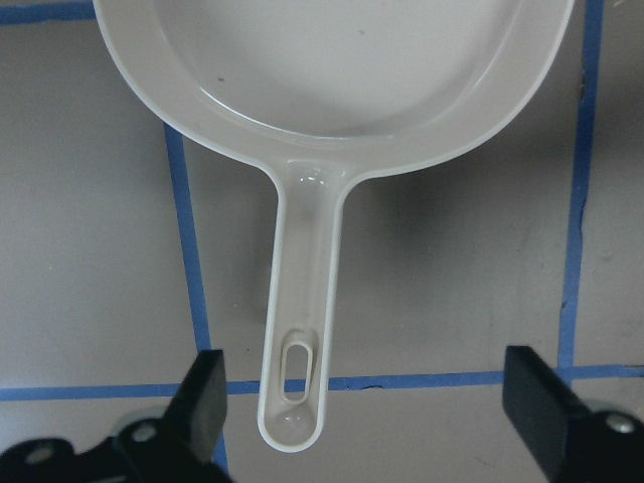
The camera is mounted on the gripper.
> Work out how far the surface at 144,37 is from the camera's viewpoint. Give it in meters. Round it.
0.23 m
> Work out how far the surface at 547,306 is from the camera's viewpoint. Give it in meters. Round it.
0.30 m
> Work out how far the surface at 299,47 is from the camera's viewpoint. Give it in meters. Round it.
0.26 m
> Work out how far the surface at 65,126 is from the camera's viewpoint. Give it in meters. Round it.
0.27 m
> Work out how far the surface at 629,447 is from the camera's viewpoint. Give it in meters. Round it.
0.09 m
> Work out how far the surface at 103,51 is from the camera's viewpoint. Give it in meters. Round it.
0.26 m
